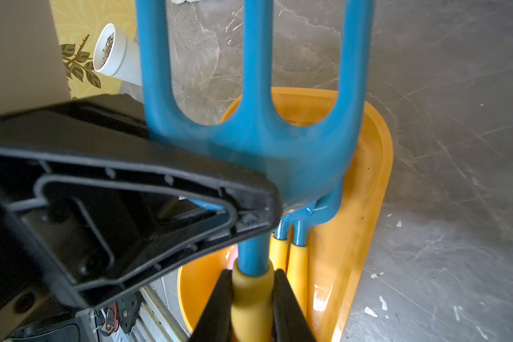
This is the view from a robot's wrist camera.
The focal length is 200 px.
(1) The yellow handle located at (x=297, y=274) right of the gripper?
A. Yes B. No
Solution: A.
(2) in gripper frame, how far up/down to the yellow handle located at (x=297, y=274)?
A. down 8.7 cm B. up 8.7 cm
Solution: A.
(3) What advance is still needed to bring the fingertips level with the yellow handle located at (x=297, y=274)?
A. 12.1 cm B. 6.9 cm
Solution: B.
